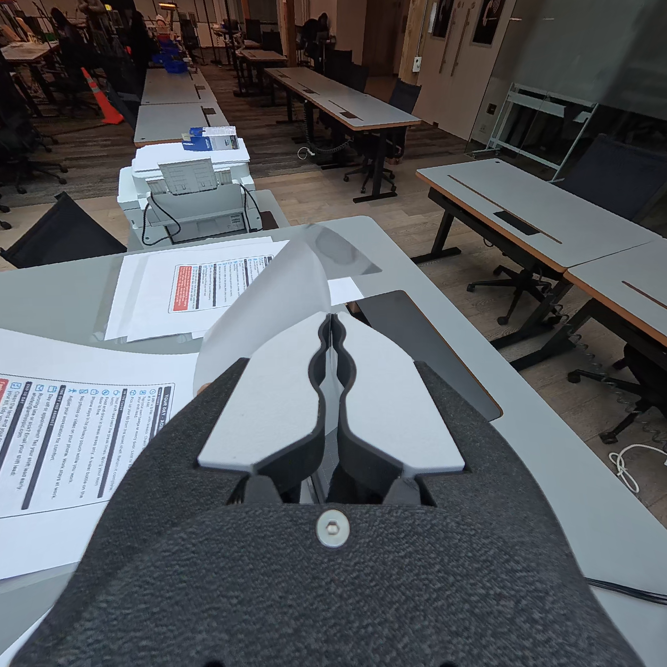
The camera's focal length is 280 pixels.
From the camera, how far is the black panel at (415, 343)?
Options: 29.9 centimetres | 42.6 centimetres
42.6 centimetres
Depth ordering question: the grey desk at (397, 252) in front of the surface at (592, 87) relative to the camera?
Options: No | Yes
Yes
Does the sheet at (285, 299) fall at a range of less than 27 centimetres from the camera?
Options: Yes | No
Yes
Work out how much farther the surface at (449, 181) lies from the camera than the surface at (601, 250) does.
Options: 49.4 centimetres | 23.7 centimetres | 11.4 centimetres
49.4 centimetres
Q: distance between the white printer at (187, 195) and the black panel at (415, 343)?
Options: 59.5 centimetres | 109.1 centimetres | 200.3 centimetres | 367.5 centimetres
109.1 centimetres
Estimate how far from the lens the white printer at (187, 195) is.
Options: 107.6 centimetres | 76.4 centimetres | 213.3 centimetres | 151.5 centimetres
107.6 centimetres
which of the surface at (113, 377) and the surface at (468, 270) does the camera see from farther away
Options: the surface at (468, 270) | the surface at (113, 377)
the surface at (468, 270)
Would you say the surface at (657, 501) sits under 300 centimetres away from the camera?
Options: Yes | No
Yes
